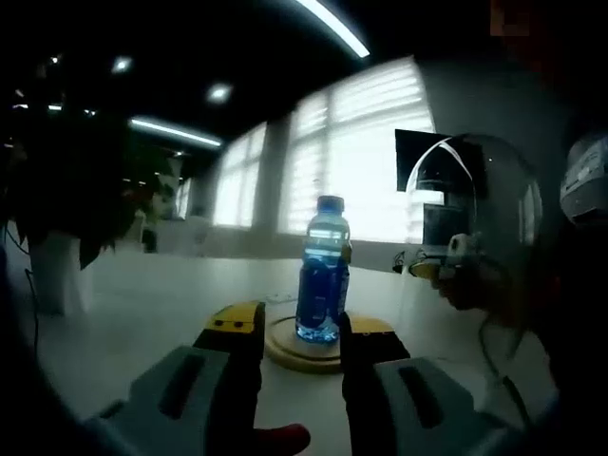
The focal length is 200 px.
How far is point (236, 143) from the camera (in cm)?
386.2
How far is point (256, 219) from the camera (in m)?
2.769
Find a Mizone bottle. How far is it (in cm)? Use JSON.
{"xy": [323, 271], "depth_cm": 25.6}
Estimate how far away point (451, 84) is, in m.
1.104
